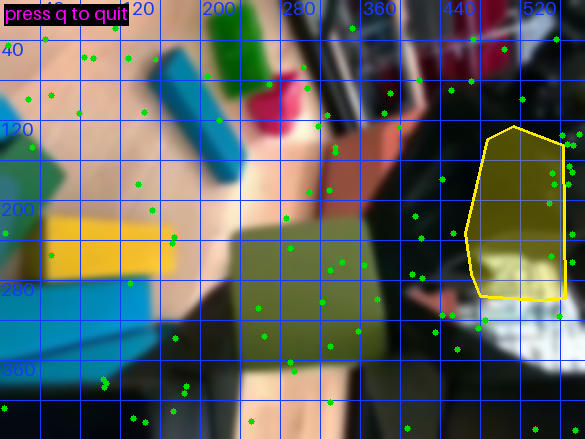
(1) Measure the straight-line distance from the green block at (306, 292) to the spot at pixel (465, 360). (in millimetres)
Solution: 31mm.
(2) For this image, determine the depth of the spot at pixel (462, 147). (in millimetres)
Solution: 131mm.
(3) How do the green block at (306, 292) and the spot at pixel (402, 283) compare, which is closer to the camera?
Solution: The green block at (306, 292).
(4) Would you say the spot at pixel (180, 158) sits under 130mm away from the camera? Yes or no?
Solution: No.
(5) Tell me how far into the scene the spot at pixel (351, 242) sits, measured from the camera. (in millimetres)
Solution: 88mm.
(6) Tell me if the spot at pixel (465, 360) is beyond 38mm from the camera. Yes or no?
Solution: Yes.
